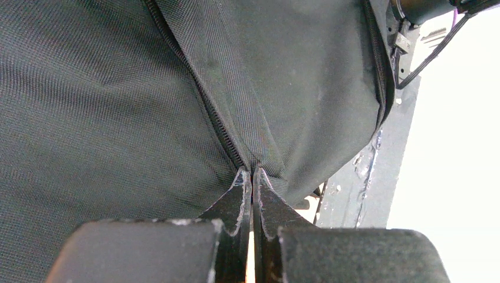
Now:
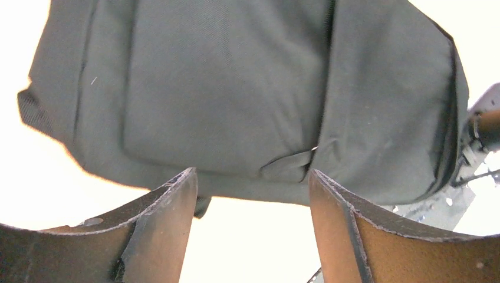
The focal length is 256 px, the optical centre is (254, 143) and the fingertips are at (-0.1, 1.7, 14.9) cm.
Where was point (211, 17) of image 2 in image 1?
out of view
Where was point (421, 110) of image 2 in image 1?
[338, 29]
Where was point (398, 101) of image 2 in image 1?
[309, 33]
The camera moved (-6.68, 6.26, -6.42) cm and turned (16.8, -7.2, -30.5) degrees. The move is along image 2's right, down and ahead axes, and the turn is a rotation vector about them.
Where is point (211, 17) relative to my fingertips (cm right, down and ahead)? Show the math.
Match in image 1: out of view, so can't triangulate
Estimated depth ≈ 18.6 cm
Right of the camera ≈ -3.2 cm
Down from the camera ≈ -9.3 cm
From the fingertips = (right, down, depth) - fingertips = (-3.2, -9.3, 18.6) - (-0.1, 1.7, 14.9) = (-3.1, -11.0, 3.7) cm
If I closed now, would that point be between the fingertips? no
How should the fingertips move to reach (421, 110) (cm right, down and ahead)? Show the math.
Match in image 1: (338, 29)
Lens distortion: small
With the camera's turn undone = (338, 29) rotated by (-16.8, 7.2, 30.5) degrees = (396, 169)
Shift in y = 169 - 110 = 59 px
Pixels from centre = 169 - 143 = 26 px
Depth = (focal length * move down - pixels from centre * move ahead) / shift = (256 * 6.26 - 26 * (-6.42)) / 59 = (1602.56 - (-166.92)) / 59 = 1769.48 / 59 = 30.0 cm
Right of the camera ≈ 19.9 cm
Down from the camera ≈ -4.0 cm
From the fingertips = (right, down, depth) - fingertips = (19.9, -4.0, 30.0) - (-0.1, 1.7, 14.9) = (20.0, -5.7, 15.1) cm
If I closed now, would that point be between the fingertips? no
